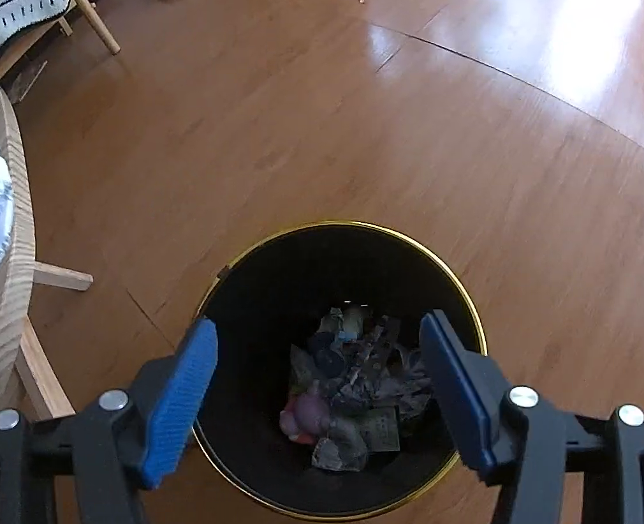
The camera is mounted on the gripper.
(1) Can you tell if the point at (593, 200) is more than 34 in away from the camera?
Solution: No
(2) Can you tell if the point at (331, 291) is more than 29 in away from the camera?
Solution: No
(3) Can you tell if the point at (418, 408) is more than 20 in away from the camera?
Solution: No
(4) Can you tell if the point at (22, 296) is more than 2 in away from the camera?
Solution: Yes
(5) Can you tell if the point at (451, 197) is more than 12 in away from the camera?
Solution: Yes
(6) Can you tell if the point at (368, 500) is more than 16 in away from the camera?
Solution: No
